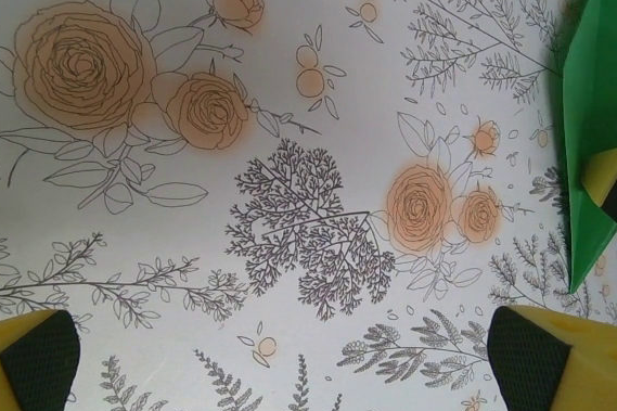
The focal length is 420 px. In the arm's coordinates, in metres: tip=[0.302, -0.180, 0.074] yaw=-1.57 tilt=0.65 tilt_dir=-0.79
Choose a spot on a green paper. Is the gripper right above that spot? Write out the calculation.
Green paper: pixel (591, 59)
Where the gripper would land: (198, 271)
Error right in the image ≈ 0.236 m
Error up in the image ≈ 0.097 m
Image right, in the arm's axes = (cos(yaw), sin(yaw)) = (cos(-1.57), sin(-1.57)) = (0.001, -1.000)
Image up, in the arm's axes = (-sin(yaw), cos(yaw)) = (1.000, 0.001)
Move = error right · image right + error up · image up = 0.236 · (0.001, -1.000) + 0.097 · (1.000, 0.001) = (0.097, -0.236) m
Target = tip + move = (0.302, -0.180) + (0.097, -0.236) = (0.399, -0.416) m
Distance to move = √(0.097² + (-0.236)²) = 0.255 m
Lined up (within 0.02 m)? 0.255 ≥ 0.02, so no
